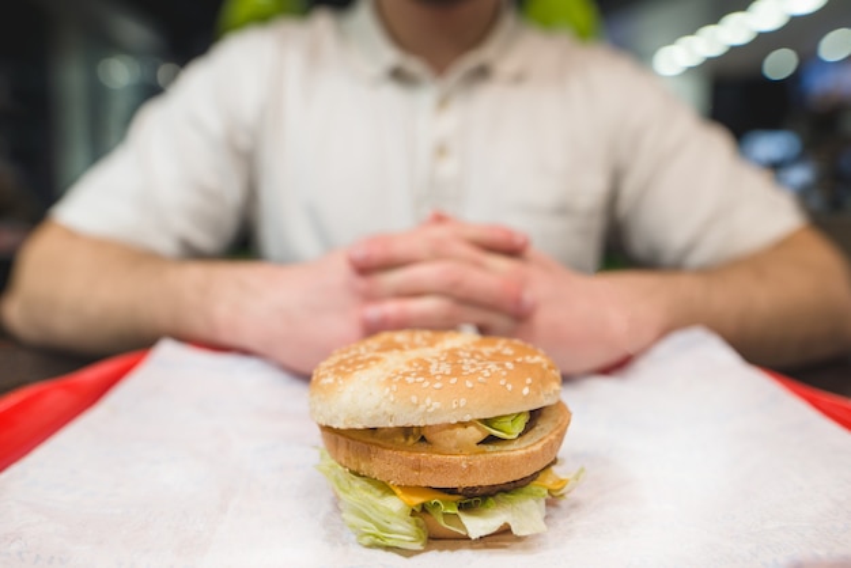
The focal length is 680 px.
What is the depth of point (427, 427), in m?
0.26
